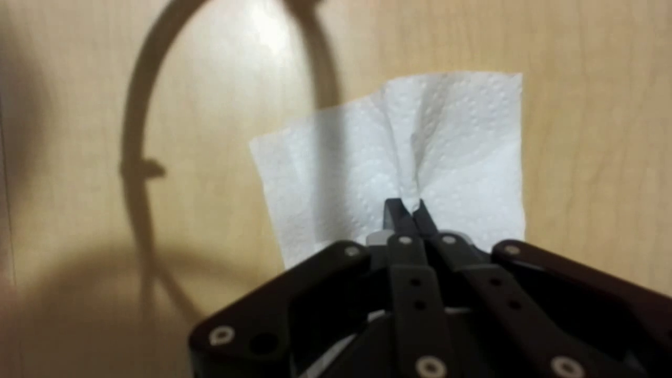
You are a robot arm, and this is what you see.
Say the depth of the tissue near (x=467, y=152).
Options: 165 millimeters | 343 millimeters
Answer: 165 millimeters
Say the depth of the table near (x=593, y=157).
Options: 93 millimeters | 170 millimeters
Answer: 170 millimeters
Say the depth of the point at (x=250, y=231).
Options: 276 millimeters | 431 millimeters | 177 millimeters
Answer: 177 millimeters
Say the depth of the point at (x=601, y=53).
Options: 169 millimeters | 82 millimeters | 118 millimeters | 57 millimeters
Answer: 169 millimeters
Say the depth of the point at (x=216, y=29).
Options: 176 millimeters | 58 millimeters | 33 millimeters | 101 millimeters
Answer: 176 millimeters
Say the depth of the point at (x=219, y=146).
Options: 100 millimeters | 57 millimeters | 312 millimeters | 177 millimeters
Answer: 177 millimeters
How far is the point at (x=468, y=77) from me, looking through this camera?
Options: 83 millimeters | 161 millimeters
Answer: 161 millimeters
Let me know the depth of the point at (x=553, y=130).
Options: 81 millimeters | 39 millimeters | 170 millimeters | 19 millimeters
Answer: 170 millimeters
